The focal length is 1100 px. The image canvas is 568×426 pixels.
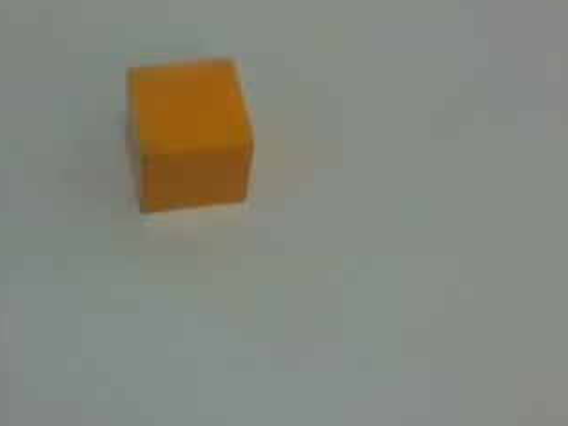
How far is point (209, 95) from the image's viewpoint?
1.286ft

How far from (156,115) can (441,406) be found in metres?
0.139

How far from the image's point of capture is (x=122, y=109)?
16.87 inches

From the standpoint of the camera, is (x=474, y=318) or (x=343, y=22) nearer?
(x=474, y=318)

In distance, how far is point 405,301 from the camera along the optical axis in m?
0.395

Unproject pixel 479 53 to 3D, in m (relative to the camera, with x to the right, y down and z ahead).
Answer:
(0.080, -0.065, 0.461)

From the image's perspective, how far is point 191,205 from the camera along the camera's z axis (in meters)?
0.406

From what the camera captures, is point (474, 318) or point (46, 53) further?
point (46, 53)

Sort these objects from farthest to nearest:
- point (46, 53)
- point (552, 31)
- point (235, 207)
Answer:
1. point (552, 31)
2. point (46, 53)
3. point (235, 207)

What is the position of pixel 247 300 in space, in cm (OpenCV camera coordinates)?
(-1.3, 3.1, 38.9)

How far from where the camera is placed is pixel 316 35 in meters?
0.458

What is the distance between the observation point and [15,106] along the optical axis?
1.393ft

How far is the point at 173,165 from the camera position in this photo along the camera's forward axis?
38.4cm

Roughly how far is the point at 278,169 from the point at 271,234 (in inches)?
1.16

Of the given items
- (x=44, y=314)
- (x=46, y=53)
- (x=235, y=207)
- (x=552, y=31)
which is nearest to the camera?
(x=44, y=314)

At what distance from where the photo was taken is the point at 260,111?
43.4cm

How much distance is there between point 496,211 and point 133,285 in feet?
0.453

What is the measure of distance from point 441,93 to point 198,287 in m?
0.132

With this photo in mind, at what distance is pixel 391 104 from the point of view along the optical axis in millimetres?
442

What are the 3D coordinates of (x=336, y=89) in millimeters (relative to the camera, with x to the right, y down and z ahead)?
(21, -49, 444)

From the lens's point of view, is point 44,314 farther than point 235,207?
No

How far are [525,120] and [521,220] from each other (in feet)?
0.154

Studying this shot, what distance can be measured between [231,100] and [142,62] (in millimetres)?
67
